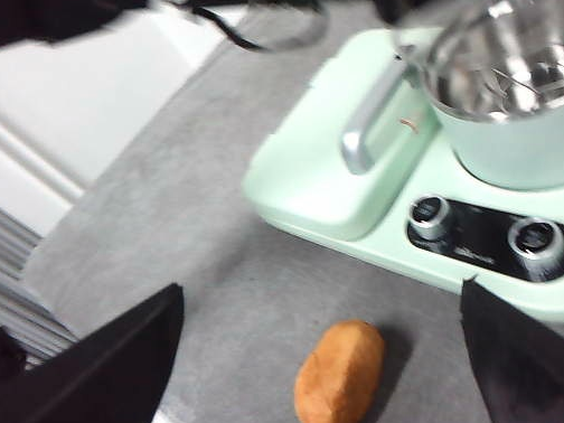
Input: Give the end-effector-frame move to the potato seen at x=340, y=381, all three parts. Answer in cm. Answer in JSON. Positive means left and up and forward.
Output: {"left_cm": -1.4, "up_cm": -20.3, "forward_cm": 19.0}
